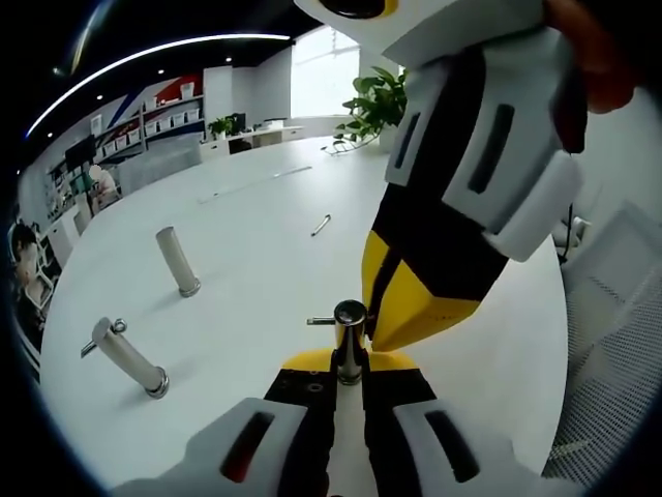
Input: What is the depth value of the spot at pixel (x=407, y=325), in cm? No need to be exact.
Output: 6 cm.
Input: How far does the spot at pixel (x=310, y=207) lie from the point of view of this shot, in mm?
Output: 321 mm.
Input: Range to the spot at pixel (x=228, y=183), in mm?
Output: 453 mm.
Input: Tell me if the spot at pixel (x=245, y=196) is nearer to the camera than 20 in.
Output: Yes.
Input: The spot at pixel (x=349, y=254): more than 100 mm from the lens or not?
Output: Yes.
